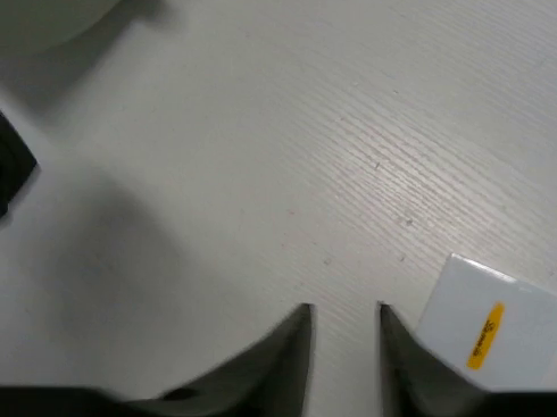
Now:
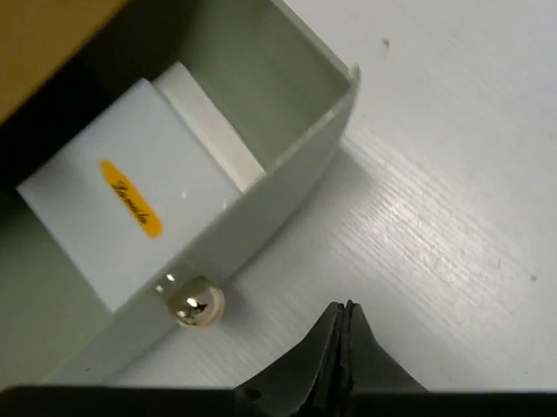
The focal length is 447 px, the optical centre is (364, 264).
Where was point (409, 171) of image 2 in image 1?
out of view
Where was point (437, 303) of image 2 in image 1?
out of view
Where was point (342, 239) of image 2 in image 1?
out of view
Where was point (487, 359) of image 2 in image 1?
[358, 4]
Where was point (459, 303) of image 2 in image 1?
out of view
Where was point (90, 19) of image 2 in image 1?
out of view
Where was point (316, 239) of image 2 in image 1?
out of view
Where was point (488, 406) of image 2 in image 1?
on the gripper
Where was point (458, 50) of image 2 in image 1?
out of view
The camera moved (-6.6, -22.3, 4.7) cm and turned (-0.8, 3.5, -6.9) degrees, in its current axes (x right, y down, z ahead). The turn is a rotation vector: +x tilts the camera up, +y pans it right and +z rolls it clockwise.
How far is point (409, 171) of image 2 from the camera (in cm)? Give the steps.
Same point in image 1: out of view, so can't triangulate
Depth ≈ 24.2 cm
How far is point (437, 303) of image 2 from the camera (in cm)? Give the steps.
Same point in image 1: out of view, so can't triangulate
Depth ≈ 23.8 cm
